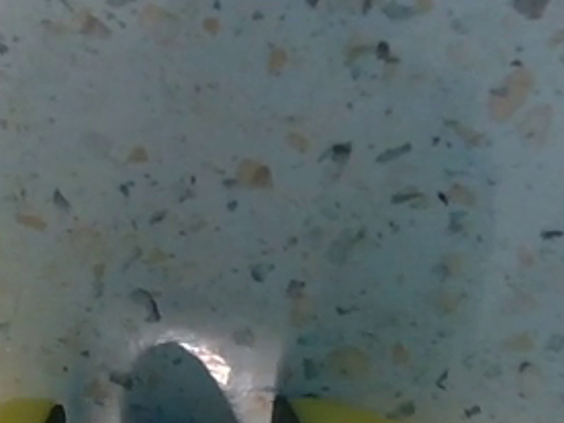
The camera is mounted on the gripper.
What's the spatial distance between the point at <72, 191> and the point at <534, 189>? Report lengths in centimeters. Just the number.
4.7
Tell me how far into the scene the point at <346, 82> sits, measured from the camera. Report lengths in centimeters. Just the number.
7.9
Quick one: depth of the point at <499, 334>? Report lengths in centimeters. Just the number.
9.2
How far back from the lens is the point at <364, 133>? Report lengths in centimeters. Just the number.
8.2
How far off is the point at <72, 191> from whoever took this picture? Report lengths in centimeters. Just the number.
8.3
Please tell me the depth of the point at <540, 372> as seen from the camera. Report lengths in centimeters. Just the number.
9.4
